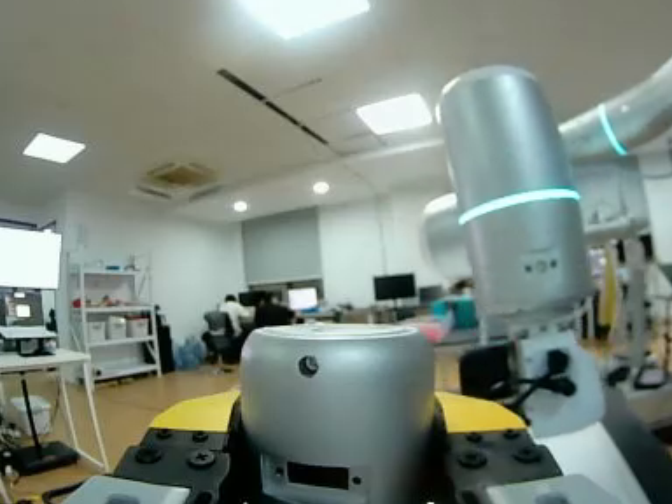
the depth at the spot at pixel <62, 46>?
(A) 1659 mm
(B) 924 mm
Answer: A
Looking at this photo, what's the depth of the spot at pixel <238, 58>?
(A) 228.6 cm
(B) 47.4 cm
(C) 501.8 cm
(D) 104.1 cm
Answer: A
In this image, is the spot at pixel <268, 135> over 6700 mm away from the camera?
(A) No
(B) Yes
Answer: A
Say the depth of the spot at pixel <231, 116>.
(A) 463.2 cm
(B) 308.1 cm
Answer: B
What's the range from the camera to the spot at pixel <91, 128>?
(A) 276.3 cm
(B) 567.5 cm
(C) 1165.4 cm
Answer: A
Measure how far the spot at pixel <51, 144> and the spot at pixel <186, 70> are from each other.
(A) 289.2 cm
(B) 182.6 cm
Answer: B
